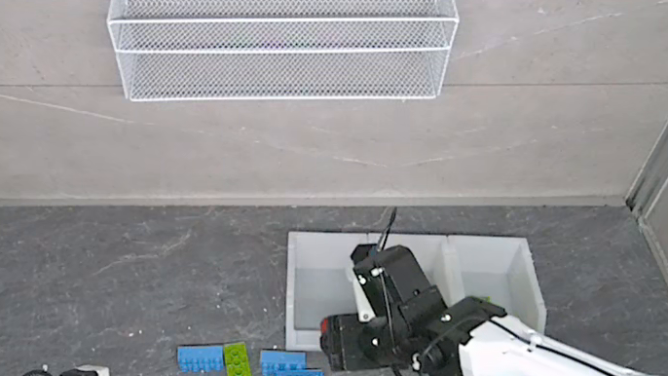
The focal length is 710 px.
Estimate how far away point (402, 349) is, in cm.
71.1
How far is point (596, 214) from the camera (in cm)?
123.0
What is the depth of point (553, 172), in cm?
123.2
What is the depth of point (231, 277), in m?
1.136
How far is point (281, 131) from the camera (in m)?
1.162
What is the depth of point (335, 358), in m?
0.846
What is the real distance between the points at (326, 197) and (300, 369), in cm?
38.4
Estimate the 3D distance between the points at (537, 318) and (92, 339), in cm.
64.6
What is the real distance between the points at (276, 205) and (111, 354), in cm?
38.8
